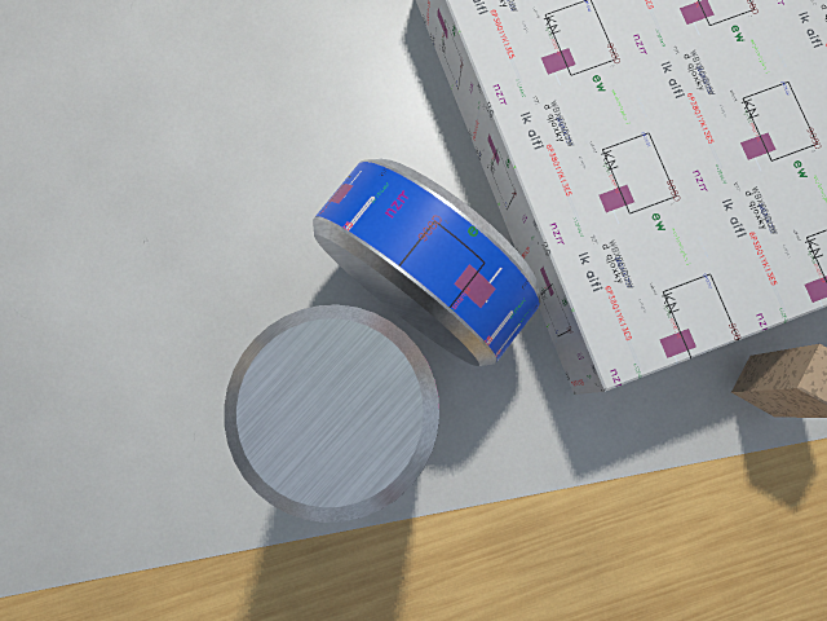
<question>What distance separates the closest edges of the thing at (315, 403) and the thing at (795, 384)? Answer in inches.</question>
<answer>~5.0 inches</answer>
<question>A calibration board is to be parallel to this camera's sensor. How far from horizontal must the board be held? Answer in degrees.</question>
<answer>~8°</answer>
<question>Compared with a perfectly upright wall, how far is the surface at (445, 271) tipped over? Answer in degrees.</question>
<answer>~76°</answer>
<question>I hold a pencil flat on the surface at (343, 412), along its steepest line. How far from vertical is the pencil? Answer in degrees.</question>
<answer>~90°</answer>
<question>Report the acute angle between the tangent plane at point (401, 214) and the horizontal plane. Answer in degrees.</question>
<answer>~16°</answer>
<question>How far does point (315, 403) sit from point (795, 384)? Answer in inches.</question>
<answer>~7.0 inches</answer>
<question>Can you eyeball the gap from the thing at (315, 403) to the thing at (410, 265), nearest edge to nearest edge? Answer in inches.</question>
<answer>~0.5 inches</answer>
